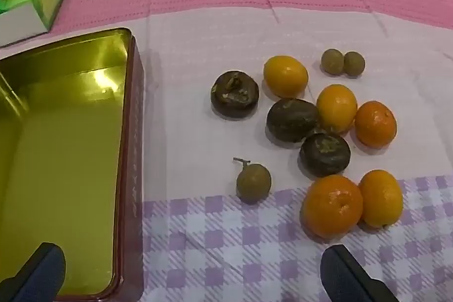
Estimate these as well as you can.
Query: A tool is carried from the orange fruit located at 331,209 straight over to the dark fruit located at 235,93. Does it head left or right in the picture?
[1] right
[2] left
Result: [2]
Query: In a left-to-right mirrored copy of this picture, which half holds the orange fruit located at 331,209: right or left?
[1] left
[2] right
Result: [1]
